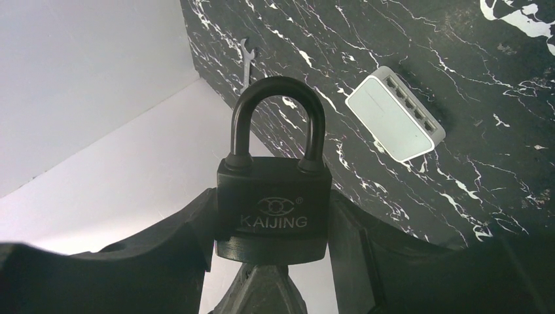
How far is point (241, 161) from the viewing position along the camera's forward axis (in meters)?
0.129

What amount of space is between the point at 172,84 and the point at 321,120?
79.4 centimetres

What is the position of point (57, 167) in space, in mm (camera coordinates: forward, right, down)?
(734, -576, 19)

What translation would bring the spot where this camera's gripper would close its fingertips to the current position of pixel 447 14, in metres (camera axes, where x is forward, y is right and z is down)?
(0.077, 0.145, -0.134)

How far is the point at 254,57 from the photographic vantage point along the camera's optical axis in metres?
0.507

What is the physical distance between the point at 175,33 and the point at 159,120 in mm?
253

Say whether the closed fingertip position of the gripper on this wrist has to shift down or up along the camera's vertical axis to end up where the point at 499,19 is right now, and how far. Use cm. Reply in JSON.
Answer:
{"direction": "up", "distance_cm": 11.9}

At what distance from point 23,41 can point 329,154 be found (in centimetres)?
56.3

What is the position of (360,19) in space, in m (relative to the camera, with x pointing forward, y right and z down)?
(0.293, 0.085, -0.145)

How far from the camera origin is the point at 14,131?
1.934 feet

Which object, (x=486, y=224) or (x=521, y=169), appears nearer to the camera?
(x=521, y=169)

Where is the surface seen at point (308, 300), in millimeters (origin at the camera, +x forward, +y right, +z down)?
(691, 75, 344)

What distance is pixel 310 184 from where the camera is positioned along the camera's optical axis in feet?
0.416

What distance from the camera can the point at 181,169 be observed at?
0.775 metres

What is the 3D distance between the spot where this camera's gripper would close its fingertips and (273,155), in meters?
0.611

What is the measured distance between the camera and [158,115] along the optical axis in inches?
32.42

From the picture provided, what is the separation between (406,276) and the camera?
5.6 cm

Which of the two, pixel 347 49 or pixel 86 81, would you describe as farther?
pixel 86 81

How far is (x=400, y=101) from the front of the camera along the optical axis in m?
0.291

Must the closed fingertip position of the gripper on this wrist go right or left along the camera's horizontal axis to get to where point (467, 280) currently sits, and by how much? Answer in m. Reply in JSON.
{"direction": "right", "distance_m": 0.037}

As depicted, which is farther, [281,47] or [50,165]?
[50,165]

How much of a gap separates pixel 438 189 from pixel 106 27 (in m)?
0.652

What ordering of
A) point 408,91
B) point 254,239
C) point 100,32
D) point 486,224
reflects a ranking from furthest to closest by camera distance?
point 100,32
point 486,224
point 408,91
point 254,239

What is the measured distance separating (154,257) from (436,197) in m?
0.384

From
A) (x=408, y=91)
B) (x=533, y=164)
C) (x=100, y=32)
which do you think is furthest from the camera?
(x=100, y=32)

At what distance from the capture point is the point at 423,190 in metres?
0.378

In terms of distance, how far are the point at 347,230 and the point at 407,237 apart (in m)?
0.022
